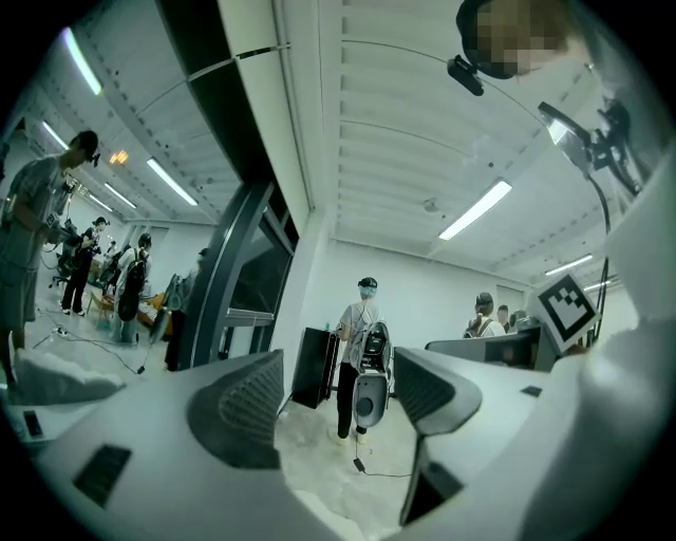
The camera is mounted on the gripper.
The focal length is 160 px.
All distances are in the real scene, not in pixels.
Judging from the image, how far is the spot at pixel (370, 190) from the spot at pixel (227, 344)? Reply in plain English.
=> A straight line from the spot at pixel (370, 190) to the spot at pixel (227, 344) would be 2.43 m long.
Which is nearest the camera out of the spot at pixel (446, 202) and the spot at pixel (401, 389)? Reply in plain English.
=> Of the spot at pixel (446, 202) and the spot at pixel (401, 389), nearest the camera position is the spot at pixel (401, 389).
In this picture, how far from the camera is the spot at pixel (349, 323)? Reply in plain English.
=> From the lens, the spot at pixel (349, 323) is about 1.32 m away.
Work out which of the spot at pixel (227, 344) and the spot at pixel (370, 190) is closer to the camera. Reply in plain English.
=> Weighing the spot at pixel (227, 344) against the spot at pixel (370, 190) for camera distance, the nearer is the spot at pixel (227, 344).
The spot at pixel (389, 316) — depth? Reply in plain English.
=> From where the picture was taken, the spot at pixel (389, 316) is about 2.47 m away.
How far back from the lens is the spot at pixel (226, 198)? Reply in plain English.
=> The spot at pixel (226, 198) appears at a camera distance of 2.27 m.
